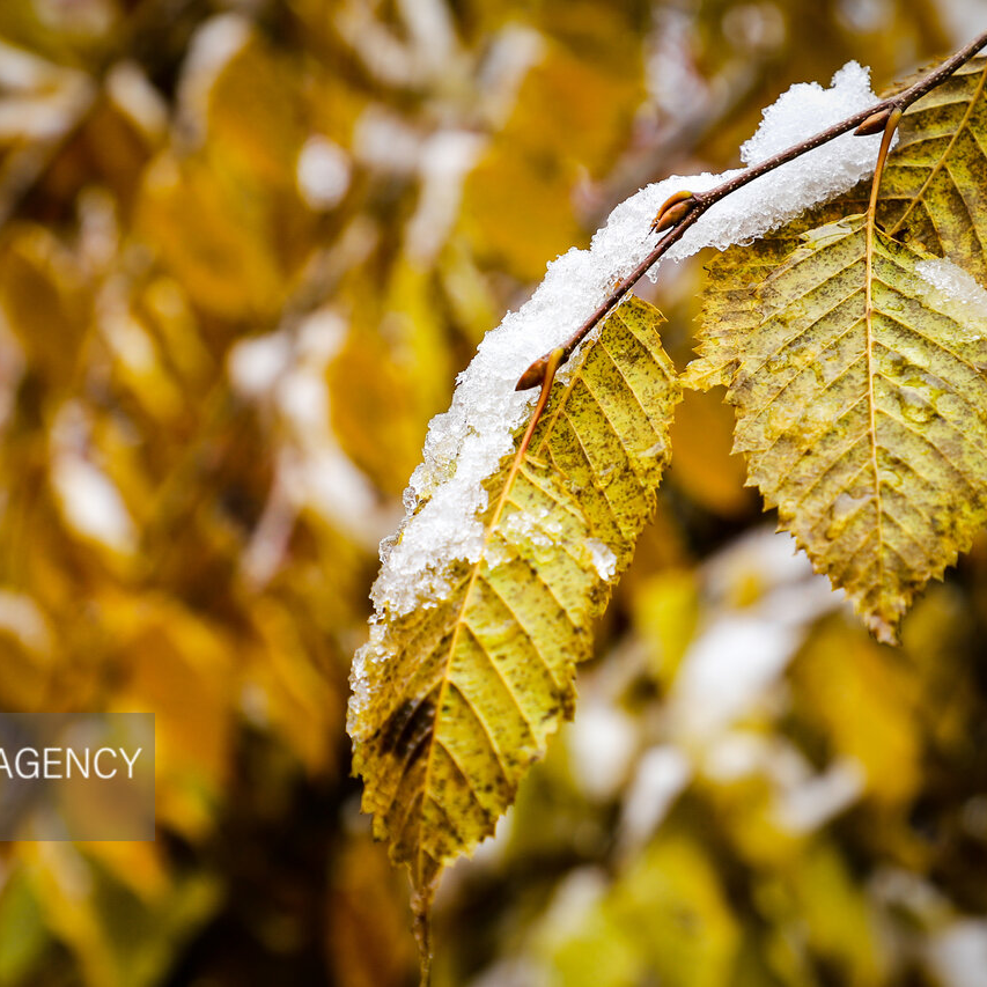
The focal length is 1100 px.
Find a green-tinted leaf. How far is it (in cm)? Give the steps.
Pixel: (516, 608)
Edges: (392, 856), (658, 315)
Size in the image = √((658 - 392)² + (856 - 315)²) = 603 px
Physical size ≈ 7.0 cm
Distance from the camera = focal length × physical size / size in the image = 1100 × 7.0 / 603 = 12.8 cm
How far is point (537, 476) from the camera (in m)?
0.13
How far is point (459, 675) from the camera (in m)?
0.13
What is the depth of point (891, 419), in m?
0.12
